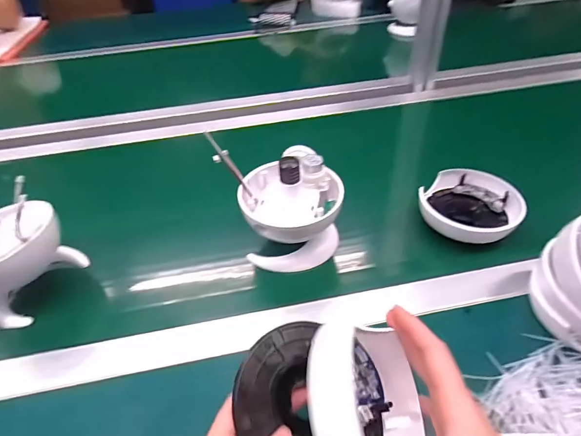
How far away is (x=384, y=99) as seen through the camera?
0.808 meters

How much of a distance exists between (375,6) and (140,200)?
106.6 cm

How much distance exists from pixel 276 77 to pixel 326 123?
0.794m

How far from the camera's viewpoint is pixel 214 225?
79.2cm

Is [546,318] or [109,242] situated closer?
[546,318]

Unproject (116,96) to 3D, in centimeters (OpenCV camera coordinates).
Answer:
(-72.0, -50.5, 157.7)

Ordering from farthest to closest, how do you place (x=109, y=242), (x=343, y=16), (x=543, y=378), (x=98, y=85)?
(x=98, y=85) → (x=343, y=16) → (x=109, y=242) → (x=543, y=378)

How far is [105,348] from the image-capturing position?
1.636 ft

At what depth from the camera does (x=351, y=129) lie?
976 mm

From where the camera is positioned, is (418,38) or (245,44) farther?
(245,44)

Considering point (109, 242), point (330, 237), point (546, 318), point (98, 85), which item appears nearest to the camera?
point (546, 318)

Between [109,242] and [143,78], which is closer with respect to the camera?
[109,242]

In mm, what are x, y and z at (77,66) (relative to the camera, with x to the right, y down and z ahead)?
(-811, -576, 1449)

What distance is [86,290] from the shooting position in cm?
52.4

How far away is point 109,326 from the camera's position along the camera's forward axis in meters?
0.552

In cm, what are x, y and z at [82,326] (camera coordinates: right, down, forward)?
(-29.1, 15.2, 53.3)

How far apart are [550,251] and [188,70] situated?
1.576 meters

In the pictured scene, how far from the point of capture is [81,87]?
1494mm

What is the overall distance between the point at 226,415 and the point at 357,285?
3.283ft

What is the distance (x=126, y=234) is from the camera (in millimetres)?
710

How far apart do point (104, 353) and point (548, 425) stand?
0.487 metres

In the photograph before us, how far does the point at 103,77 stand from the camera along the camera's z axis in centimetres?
152.2

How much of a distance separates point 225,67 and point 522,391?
1608 mm
